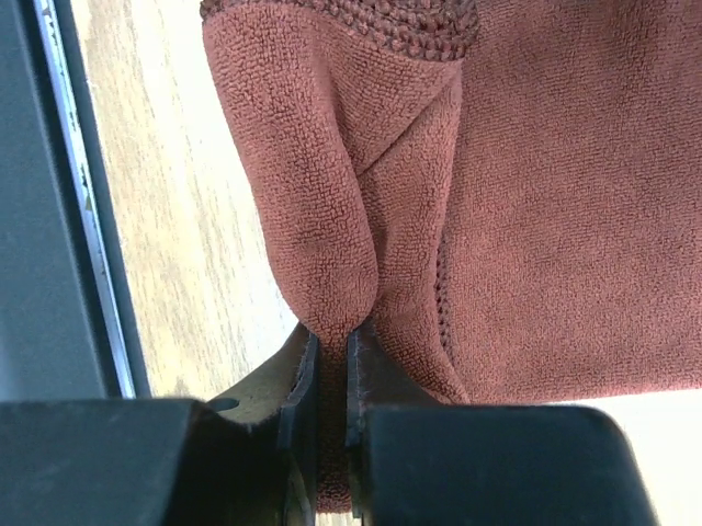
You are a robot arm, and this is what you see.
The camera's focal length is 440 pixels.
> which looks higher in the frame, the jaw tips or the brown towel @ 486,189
the brown towel @ 486,189
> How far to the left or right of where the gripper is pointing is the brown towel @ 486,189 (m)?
right: 0.049 m
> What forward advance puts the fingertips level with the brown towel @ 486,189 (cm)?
3.0 cm
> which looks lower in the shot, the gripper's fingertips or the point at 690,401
the point at 690,401
